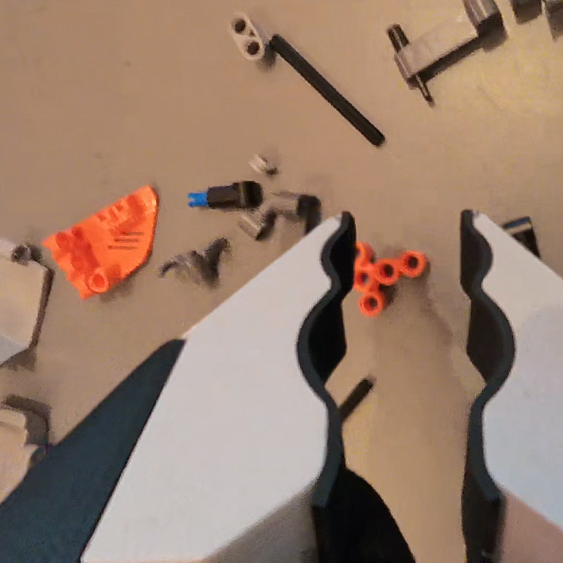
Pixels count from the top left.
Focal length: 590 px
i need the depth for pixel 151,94 212 millimeters.
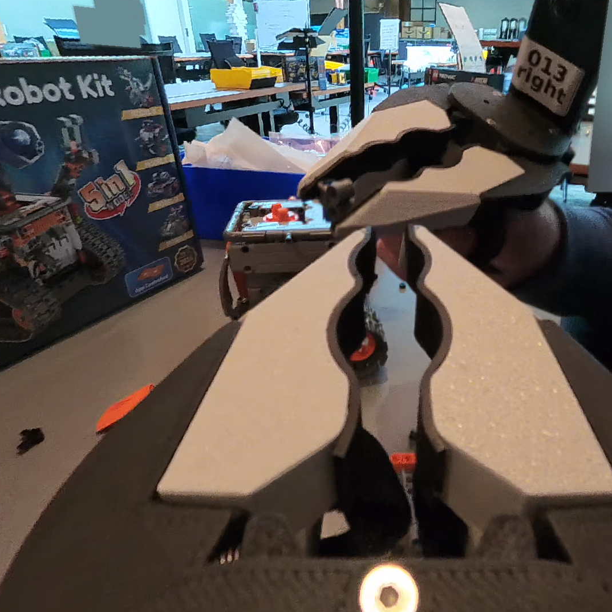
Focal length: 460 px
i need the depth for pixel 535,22 205 millimeters.
